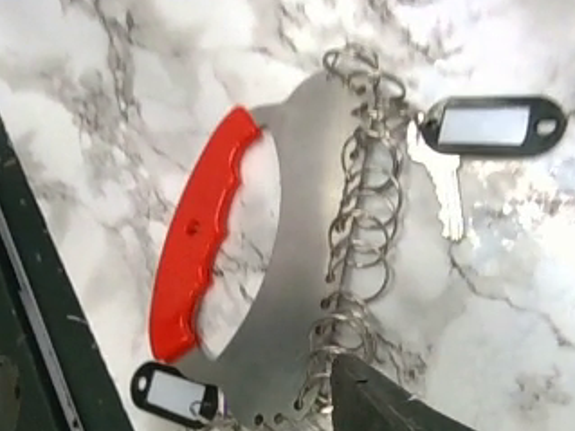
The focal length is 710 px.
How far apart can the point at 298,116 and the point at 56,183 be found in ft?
0.488

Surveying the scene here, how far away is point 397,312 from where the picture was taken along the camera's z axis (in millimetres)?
258

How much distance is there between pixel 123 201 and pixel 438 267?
164 mm

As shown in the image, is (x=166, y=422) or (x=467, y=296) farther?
(x=166, y=422)

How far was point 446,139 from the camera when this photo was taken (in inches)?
10.73

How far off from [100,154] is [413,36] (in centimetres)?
16.9

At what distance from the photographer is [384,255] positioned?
0.268 meters

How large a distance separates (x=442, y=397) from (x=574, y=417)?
40 millimetres

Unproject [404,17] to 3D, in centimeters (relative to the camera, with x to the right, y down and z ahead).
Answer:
(4.6, -8.0, 30.2)

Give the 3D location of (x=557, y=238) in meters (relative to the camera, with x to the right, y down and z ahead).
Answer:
(0.087, 0.008, 0.241)

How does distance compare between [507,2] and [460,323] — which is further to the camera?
[507,2]

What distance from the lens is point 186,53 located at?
36.1cm

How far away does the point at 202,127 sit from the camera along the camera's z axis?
0.338 m

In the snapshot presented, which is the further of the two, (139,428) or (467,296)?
(139,428)

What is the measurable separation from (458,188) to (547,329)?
0.059 m

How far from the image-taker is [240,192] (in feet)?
1.025

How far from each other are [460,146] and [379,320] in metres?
0.069

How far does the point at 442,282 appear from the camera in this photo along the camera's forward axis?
10.00 inches

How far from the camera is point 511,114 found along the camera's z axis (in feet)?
0.867

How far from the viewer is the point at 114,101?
14.83 inches

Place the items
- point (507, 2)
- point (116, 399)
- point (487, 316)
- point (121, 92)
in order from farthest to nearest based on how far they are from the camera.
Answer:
1. point (121, 92)
2. point (116, 399)
3. point (507, 2)
4. point (487, 316)

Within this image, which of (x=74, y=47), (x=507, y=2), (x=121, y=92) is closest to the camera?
(x=507, y=2)

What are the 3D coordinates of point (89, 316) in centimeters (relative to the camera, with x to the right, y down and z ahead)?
(-9.6, 4.9, 33.1)
